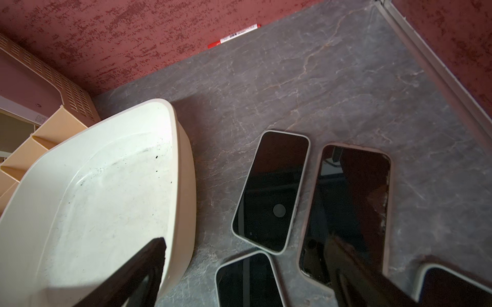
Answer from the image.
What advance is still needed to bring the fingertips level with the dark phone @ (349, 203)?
About 3.7 inches.
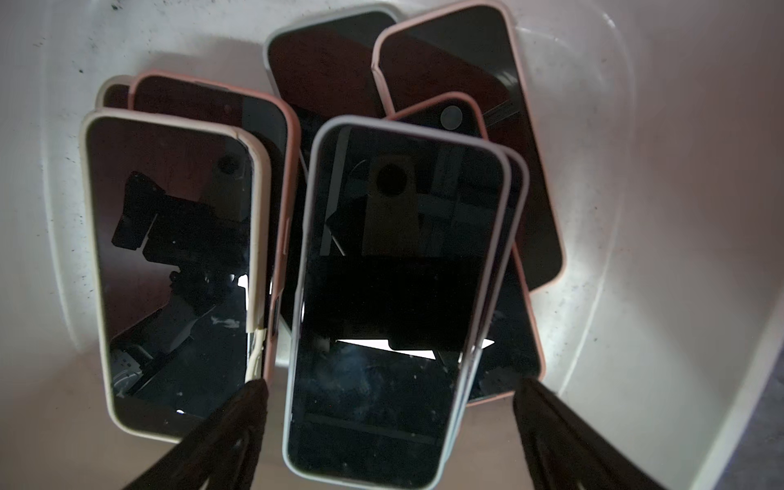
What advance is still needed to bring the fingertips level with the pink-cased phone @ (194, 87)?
About 2.7 inches.
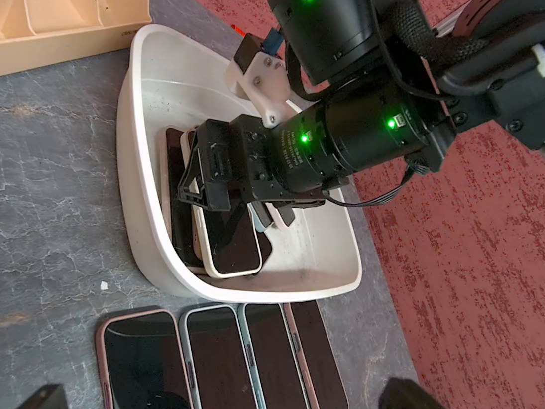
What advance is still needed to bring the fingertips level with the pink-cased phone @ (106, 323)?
About 5.4 inches.
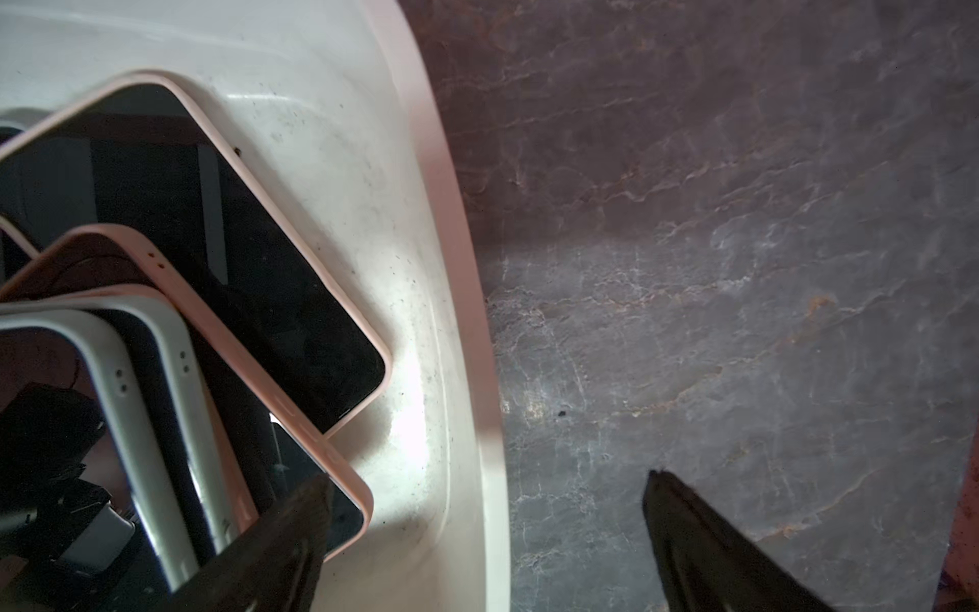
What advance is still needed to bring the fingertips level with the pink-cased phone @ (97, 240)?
About 1.9 inches.
